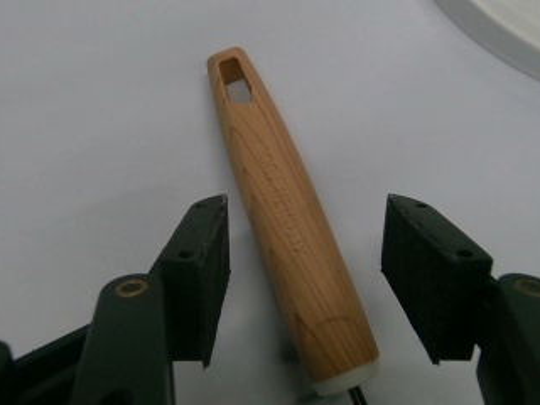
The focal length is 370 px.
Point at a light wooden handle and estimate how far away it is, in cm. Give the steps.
Pixel: (282, 203)
Edge pixels: (255, 232), (320, 206)
Size in pixels = √((320 - 255)² + (232 - 206)²) = 70 px
Physical size ≈ 2.2 cm
Distance from the camera = focal length × physical size / size in pixels = 370 × 2.2 / 70 = 11.6 cm
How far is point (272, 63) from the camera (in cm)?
15.2
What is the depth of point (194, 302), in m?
0.07
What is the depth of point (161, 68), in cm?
14.9
